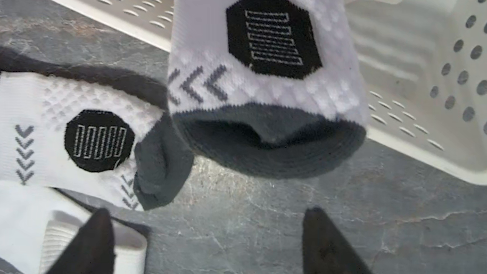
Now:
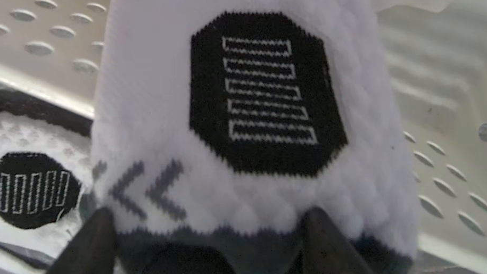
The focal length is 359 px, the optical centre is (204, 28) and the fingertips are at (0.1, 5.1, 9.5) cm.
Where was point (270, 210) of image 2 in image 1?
[278, 95]
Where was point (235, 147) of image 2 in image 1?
[255, 62]
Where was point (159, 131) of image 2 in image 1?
[211, 52]
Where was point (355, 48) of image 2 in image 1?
[327, 15]
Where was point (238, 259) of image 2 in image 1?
[259, 124]
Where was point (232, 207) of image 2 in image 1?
[256, 91]
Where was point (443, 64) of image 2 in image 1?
[404, 45]
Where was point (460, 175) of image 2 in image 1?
[410, 117]
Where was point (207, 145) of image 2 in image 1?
[239, 60]
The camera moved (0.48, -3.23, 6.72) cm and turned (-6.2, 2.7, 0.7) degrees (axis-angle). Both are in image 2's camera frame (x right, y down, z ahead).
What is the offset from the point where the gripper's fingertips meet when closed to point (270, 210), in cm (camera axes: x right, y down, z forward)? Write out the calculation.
Match in image 1: (278, 95)
Lens distortion: small
Without the rotation = (278, 95) rotated by (6.2, -2.7, -0.7) degrees = (260, 54)
Disparity in y = 54 − 210 = -156 px
Pixels from centre = 54 − 28 = 26 px
Depth = (focal length × move down − pixels from centre × move ahead) / disparity = (359 × (-3.23) − 26 × 6.72) / (-156) = (-1159.57 − 174.72) / (-156) = -1334.29 / (-156) = 8.6 cm
Right of the camera ≈ 1.6 cm
Down from the camera ≈ 4.1 cm
Offset = (right, down, depth) − fingertips = (1.6, 4.1, 8.6) − (0.1, 5.1, 9.5) = (1.5, -1.0, -0.9) cm
If I closed now, would that point be between the fingertips? maybe
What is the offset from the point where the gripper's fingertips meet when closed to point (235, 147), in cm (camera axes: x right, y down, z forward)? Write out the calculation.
Match in image 1: (255, 62)
Lens distortion: small
Without the rotation = (255, 62) rotated by (6.2, -2.7, -0.7) degrees = (238, 22)
Disparity in y = 22 − 147 = -125 px
Pixels from centre = 22 − 28 = -6 px
Depth = (focal length × move down − pixels from centre × move ahead) / disparity = (359 × (-3.23) − (-6) × 6.72) / (-125) = (-1159.57 − (-40.32)) / (-125) = -1119.25 / (-125) = 9.0 cm
Right of the camera ≈ 0.8 cm
Down from the camera ≈ 2.8 cm
Offset = (right, down, depth) − fingertips = (0.8, 2.8, 9.0) − (0.1, 5.1, 9.5) = (0.7, -2.3, -0.5) cm
If I closed now, would that point be between the fingertips? no
